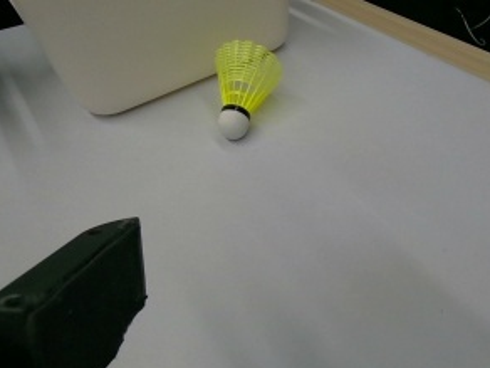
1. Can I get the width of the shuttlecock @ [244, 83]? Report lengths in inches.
1.9
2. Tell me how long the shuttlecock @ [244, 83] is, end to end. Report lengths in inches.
2.8
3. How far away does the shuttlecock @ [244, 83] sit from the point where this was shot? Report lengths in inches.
12.6
